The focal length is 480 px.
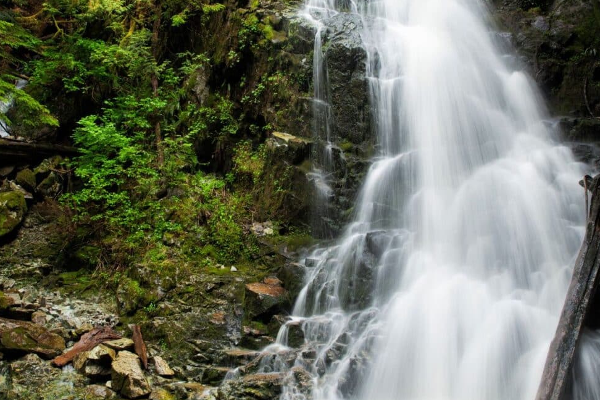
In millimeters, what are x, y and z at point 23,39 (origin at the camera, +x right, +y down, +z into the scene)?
(-5384, -3124, 8668)

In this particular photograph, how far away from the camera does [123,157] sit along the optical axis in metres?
9.09

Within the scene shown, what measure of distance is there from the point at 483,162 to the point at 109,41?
876cm

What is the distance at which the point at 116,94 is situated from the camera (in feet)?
34.6

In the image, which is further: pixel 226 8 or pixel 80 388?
pixel 226 8

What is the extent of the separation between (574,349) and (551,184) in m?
3.08

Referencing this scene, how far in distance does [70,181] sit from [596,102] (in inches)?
392

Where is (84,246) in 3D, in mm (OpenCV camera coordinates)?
(-3897, 831, 8442)

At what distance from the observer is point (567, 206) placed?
7.16 metres

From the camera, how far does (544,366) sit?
5200 mm

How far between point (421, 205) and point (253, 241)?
2772mm

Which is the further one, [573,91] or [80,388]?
[573,91]

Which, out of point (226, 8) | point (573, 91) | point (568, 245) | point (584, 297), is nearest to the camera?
point (584, 297)

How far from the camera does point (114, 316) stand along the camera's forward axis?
729cm

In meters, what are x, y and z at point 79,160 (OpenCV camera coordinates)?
(-4.62, -0.82, 9.65)

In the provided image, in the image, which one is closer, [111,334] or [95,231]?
[111,334]

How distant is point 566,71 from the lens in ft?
28.7

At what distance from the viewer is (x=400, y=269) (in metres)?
7.17

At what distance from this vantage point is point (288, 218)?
8281mm

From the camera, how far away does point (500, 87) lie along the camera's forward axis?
29.5 feet

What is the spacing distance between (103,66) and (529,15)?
9.09 meters

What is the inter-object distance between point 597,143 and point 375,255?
12.9ft

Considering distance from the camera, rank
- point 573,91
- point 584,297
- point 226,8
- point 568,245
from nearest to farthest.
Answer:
point 584,297
point 568,245
point 573,91
point 226,8
